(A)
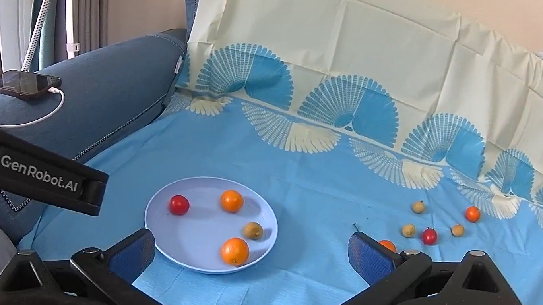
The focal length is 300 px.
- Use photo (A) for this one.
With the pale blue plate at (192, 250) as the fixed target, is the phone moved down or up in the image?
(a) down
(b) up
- (a)
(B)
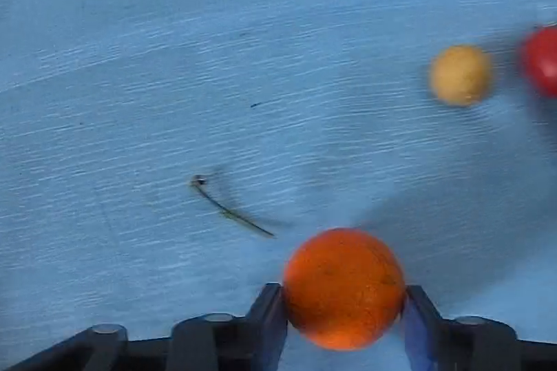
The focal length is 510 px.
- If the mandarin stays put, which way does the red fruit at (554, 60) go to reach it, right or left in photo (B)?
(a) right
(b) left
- (b)
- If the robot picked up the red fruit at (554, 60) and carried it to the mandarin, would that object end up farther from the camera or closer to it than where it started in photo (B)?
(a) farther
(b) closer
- (b)
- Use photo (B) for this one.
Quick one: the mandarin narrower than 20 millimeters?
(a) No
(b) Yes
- (a)
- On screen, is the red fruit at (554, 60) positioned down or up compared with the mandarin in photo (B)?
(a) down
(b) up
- (b)
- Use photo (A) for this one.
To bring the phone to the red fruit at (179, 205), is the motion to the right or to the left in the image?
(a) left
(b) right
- (b)
